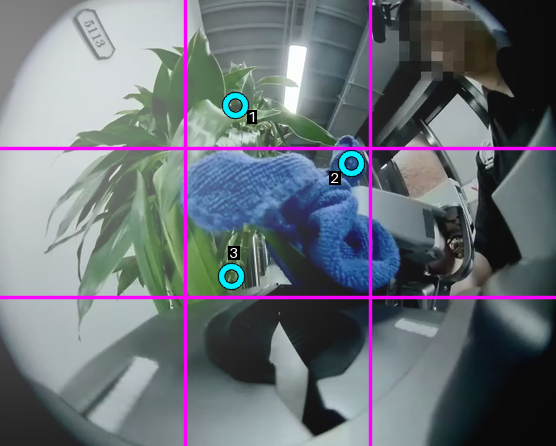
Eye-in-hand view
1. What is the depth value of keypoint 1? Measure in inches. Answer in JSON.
{"answer_in": 9.9}
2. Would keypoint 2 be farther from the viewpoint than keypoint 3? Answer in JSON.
{"answer": false}
